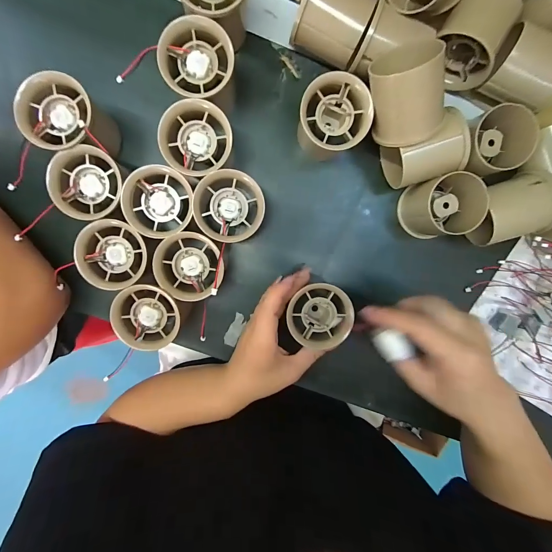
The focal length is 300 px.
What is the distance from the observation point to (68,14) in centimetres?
48.7

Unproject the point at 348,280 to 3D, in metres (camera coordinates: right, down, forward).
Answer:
(0.075, 0.005, 0.313)

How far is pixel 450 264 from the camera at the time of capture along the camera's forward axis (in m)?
0.296

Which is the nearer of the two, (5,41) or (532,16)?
(532,16)

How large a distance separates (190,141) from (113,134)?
0.084m

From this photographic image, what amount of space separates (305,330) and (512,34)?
285mm

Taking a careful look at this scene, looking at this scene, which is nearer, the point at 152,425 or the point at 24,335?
the point at 24,335

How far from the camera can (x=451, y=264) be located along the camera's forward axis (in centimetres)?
29.6

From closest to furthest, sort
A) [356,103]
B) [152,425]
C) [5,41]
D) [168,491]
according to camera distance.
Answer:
[356,103] → [152,425] → [168,491] → [5,41]

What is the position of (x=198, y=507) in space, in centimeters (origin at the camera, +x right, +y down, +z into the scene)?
(-8.5, 25.5, 32.8)

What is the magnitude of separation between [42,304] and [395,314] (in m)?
0.280

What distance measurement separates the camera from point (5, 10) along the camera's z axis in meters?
0.437

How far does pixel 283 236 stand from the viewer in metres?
0.318

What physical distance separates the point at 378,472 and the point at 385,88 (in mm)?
362

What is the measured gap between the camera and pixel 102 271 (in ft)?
0.808

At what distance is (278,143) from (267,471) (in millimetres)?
366

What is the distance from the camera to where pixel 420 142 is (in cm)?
23.2

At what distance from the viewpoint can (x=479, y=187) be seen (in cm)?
24.8

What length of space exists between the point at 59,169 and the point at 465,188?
337 mm

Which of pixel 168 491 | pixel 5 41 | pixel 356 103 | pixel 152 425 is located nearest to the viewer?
pixel 356 103

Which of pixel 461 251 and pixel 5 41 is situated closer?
pixel 461 251

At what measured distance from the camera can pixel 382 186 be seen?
0.286 m

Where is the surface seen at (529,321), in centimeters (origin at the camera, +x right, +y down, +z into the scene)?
(24.8, 4.5, 29.2)
